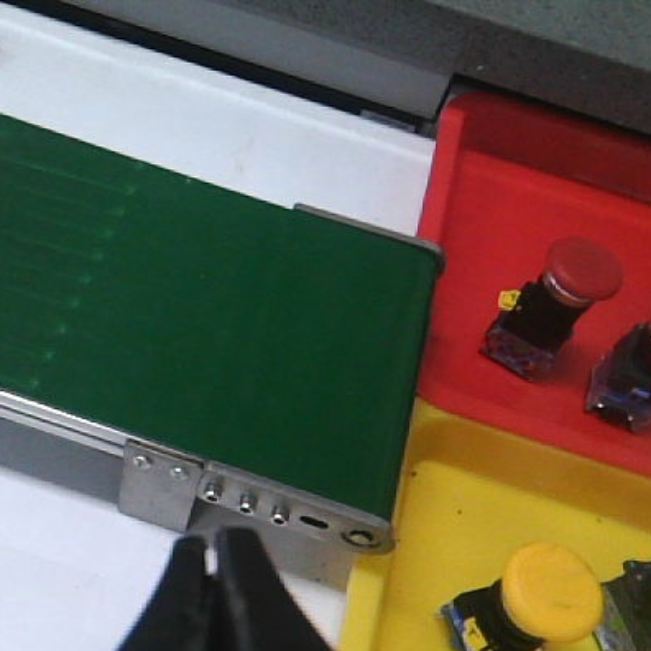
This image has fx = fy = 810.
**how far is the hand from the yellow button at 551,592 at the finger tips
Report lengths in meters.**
The fingertips are 0.224 meters from the yellow button at 551,592.

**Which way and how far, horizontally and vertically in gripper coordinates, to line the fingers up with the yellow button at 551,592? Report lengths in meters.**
The alignment correction needed for the yellow button at 551,592 in the tool frame is 0.121 meters right and 0.108 meters down.

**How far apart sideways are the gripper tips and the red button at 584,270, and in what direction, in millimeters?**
174 millimeters right, more or less.

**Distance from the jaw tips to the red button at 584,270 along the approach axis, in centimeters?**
28.5 centimeters ahead.

